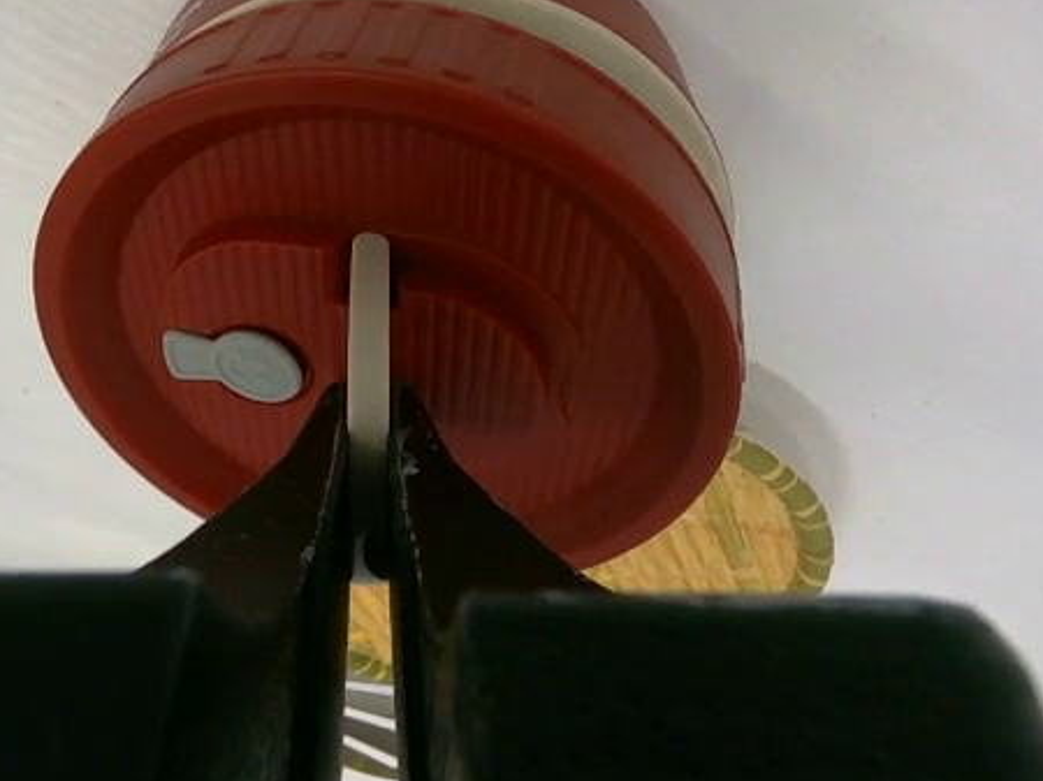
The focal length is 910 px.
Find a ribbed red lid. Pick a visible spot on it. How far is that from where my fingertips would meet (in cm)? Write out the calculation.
Where the fingertips would meet: pixel (366, 402), depth ≈ 14.9 cm
Ribbed red lid: pixel (575, 274), depth ≈ 13.2 cm
Forward = object depth − fingertip depth = 13.2 − 14.9 = -1.7 cm
Right of the fingertips ≈ 3.1 cm
Down from the fingertips ≈ -2.1 cm
Distance = √(forward² + right² + down²) = √((-1.7)² + 3.1² + (-2.1)²) = 4.1 cm
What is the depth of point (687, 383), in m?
0.140
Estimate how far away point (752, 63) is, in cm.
17.8
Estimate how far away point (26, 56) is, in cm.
19.0
